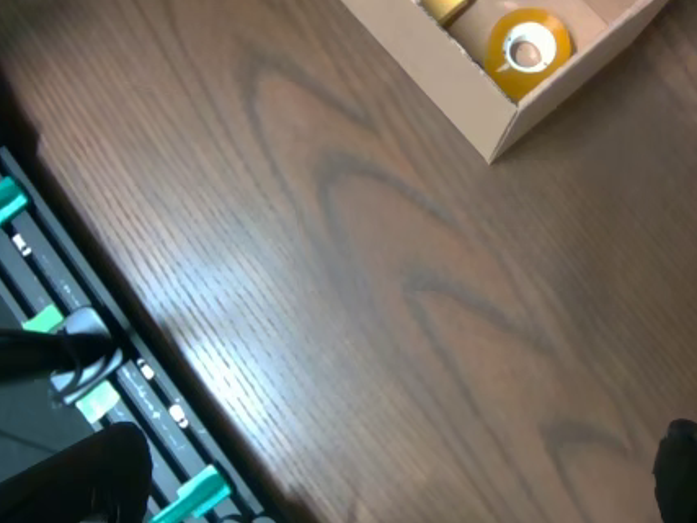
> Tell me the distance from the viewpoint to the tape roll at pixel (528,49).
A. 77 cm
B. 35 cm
B
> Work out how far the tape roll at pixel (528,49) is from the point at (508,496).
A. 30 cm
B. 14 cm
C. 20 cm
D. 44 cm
A
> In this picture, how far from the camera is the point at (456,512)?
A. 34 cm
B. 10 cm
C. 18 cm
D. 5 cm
A
